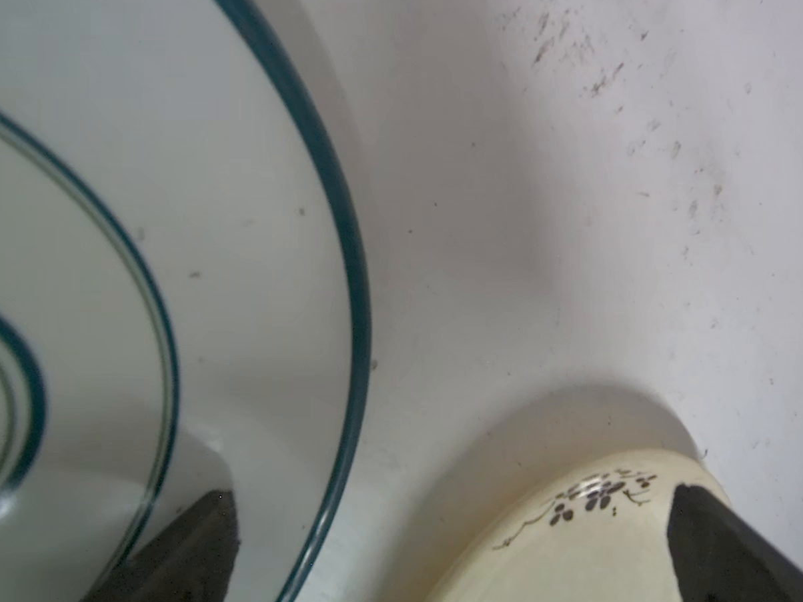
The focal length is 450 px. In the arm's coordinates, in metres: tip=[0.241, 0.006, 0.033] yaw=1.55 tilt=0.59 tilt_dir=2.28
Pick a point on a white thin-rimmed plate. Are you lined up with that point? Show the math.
White thin-rimmed plate: at (97, 315)
Going straight down, the gripper lands at: (406, 457)
Gap right in the picture ≈ -0.061 m
Gap up in the picture ≈ 0.042 m
Picture right, in the arm's axes = (cos(yaw), sin(yaw)) = (cos(1.55), sin(1.55)) = (0.021, 1.000)
Picture up, in the arm's axes = (-sin(yaw), cos(yaw)) = (-1.000, 0.021)
Move = gap right × picture right + gap up × picture up = -0.061 × (0.021, 1.000) + 0.042 × (-1.000, 0.021) = (-0.043, -0.060) m
Target = tip + move = (0.241, 0.006) + (-0.043, -0.060) = (0.198, -0.054) m
Length of the move = √((-0.043)² + (-0.060)²) = 0.074 m
Lined up (within 0.02 m)? 0.074 ≥ 0.02, so no
